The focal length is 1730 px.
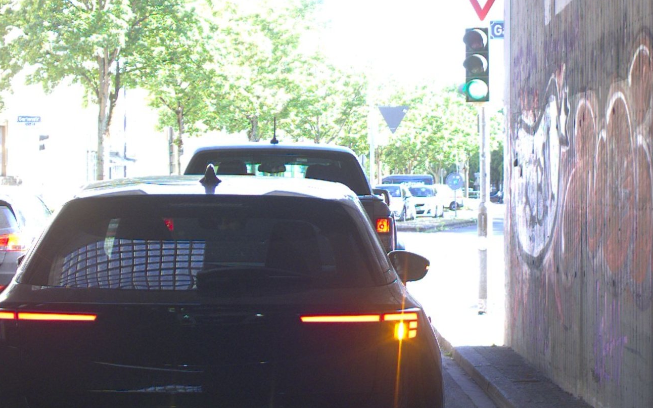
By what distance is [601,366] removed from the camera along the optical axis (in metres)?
11.0

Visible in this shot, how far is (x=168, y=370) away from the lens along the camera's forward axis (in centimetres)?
581

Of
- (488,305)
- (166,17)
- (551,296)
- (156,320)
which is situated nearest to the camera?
(156,320)

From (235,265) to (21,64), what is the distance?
179 ft

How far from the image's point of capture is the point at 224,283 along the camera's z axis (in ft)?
19.4

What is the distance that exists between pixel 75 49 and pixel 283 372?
4837cm

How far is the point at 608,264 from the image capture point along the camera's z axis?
35.4 feet

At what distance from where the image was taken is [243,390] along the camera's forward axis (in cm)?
580

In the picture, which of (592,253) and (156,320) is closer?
(156,320)

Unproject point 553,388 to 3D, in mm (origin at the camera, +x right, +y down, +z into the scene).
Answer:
(1598, 1288, 12186)

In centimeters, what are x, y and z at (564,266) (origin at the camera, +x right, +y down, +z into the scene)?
(173, 45, 1259)

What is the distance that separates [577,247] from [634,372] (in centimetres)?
207

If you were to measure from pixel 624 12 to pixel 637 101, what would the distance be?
0.63 metres

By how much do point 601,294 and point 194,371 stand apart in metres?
5.55

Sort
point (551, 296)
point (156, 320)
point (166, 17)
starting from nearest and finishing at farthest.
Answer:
point (156, 320) → point (551, 296) → point (166, 17)

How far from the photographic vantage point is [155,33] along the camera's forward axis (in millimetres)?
56063

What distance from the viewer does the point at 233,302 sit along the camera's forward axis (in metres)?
5.84

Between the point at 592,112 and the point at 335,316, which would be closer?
the point at 335,316

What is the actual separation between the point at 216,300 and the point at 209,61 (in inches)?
2223

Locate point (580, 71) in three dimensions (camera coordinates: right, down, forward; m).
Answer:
(1.72, -0.89, 11.70)

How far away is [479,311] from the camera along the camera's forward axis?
1959 centimetres

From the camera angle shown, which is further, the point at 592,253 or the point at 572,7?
the point at 572,7

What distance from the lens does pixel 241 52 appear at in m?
60.6
